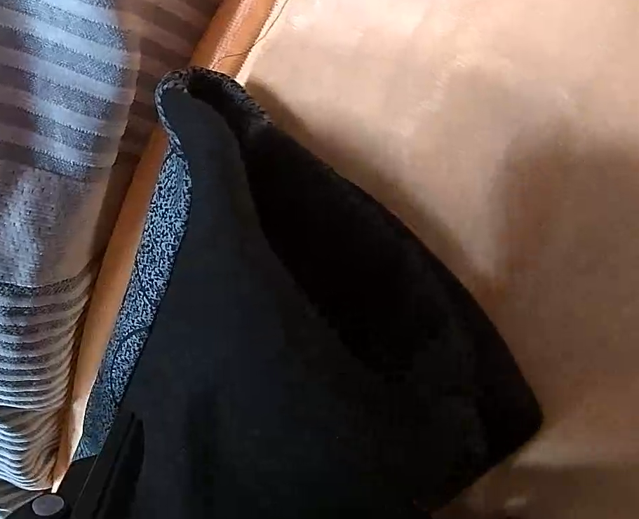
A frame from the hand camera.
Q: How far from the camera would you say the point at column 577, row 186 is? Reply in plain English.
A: Estimated at 8.0 centimetres.
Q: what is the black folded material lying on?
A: a tan, smooth-looking surface
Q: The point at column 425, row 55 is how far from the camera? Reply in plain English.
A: Depth: 10.6 centimetres.
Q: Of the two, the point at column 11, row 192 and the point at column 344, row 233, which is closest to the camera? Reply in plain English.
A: The point at column 344, row 233 is closer to the camera.
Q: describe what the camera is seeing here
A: A black piece of fabric with a patterned blue-grey edge is folded over on a tan surface, with grey striped fabric off to the left.
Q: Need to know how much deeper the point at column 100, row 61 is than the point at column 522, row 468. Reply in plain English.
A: It's 5.0 centimetres deeper.
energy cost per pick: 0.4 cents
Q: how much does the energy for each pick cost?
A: Each pick costs 0.4 cents in energy.
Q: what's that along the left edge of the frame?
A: It's a grey striped fabric, possibly a curtain or cover.
